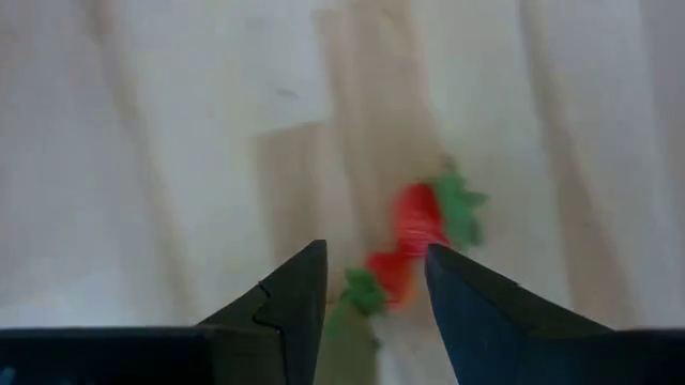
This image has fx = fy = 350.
The camera is separated from the spot at (302,335) by 7.4 cm.
Of the spot at (134,209) and the red strawberries @ (412,231), the camera is closer to the red strawberries @ (412,231).
Of the spot at (310,335) and the spot at (222,156), the one with the larger depth is the spot at (222,156).
The distance from the camera to the spot at (69,221) comes out to 17.6 cm.
The estimated distance from the spot at (69,221) to the red strawberries @ (412,231) is 17.3 cm.
